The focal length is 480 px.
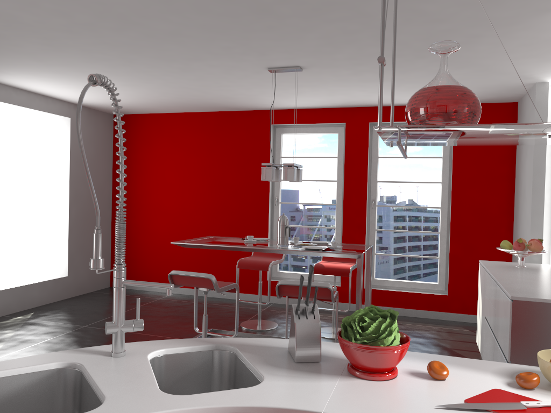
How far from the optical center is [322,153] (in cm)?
633

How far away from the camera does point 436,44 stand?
1380 millimetres

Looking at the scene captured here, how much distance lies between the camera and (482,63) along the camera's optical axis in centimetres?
400

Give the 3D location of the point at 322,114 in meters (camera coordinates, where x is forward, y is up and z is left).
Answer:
(6.20, 1.20, -0.61)

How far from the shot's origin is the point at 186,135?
680cm

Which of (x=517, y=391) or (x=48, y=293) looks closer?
(x=517, y=391)

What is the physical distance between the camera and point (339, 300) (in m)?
6.15

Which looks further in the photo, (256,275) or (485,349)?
(256,275)

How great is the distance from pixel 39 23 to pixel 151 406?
308 cm

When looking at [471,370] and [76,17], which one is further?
[76,17]

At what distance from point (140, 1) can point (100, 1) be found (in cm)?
25

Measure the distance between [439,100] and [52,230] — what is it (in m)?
6.19

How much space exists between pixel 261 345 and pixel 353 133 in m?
4.66

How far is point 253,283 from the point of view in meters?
6.51

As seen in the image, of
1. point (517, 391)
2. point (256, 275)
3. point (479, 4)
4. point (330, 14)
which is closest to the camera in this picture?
point (517, 391)

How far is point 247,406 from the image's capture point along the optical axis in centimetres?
126

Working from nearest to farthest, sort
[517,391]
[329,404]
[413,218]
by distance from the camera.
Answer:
[329,404]
[517,391]
[413,218]

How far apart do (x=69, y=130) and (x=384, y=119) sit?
4100mm

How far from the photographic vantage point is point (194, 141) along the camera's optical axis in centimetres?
676

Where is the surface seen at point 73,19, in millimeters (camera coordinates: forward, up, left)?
(3245, 1271, 1374)

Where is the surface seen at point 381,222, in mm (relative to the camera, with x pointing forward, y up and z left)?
(6107, -203, -1353)

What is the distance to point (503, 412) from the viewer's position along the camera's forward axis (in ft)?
4.10

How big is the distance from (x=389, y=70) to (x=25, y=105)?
13.7 feet
